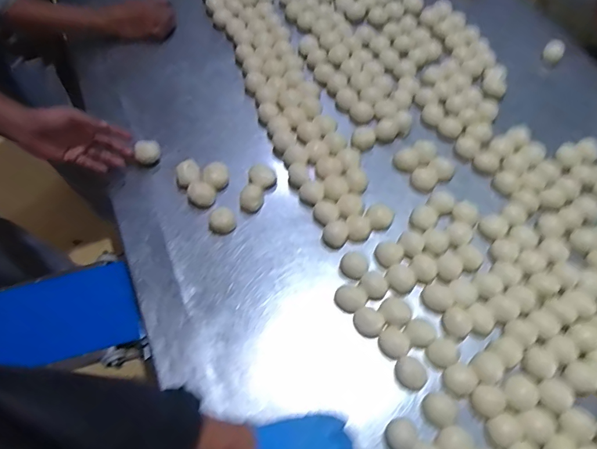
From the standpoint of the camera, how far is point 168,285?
676mm

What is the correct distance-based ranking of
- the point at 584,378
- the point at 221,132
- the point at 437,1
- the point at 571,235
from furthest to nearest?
the point at 437,1 > the point at 221,132 > the point at 571,235 > the point at 584,378

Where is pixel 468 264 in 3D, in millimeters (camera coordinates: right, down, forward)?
(274, 65, 688)

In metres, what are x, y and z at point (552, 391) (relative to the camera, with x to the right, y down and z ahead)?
(0.354, 0.233, 0.595)

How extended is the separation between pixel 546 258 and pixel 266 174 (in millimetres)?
488

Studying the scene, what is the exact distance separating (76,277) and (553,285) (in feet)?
2.674

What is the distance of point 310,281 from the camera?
68.4 cm

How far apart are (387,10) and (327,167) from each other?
47.2cm

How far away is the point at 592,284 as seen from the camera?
669 millimetres

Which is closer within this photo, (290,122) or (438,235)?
(438,235)

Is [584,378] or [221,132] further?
[221,132]

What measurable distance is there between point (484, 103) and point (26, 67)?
1180 mm

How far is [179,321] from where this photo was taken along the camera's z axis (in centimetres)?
65.2

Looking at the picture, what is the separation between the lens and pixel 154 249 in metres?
0.705

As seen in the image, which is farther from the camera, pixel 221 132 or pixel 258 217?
pixel 221 132

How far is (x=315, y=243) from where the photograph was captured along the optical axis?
28.46 inches

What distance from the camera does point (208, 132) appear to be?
2.740 ft

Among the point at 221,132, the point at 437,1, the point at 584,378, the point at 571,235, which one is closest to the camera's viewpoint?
the point at 584,378

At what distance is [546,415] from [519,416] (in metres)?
0.035

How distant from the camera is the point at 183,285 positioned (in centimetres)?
67.7

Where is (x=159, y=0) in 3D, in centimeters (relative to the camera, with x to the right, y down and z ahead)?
(-31.8, -51.3, 97.8)

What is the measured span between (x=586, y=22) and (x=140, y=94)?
114.1 centimetres

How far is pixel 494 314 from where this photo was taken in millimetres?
644
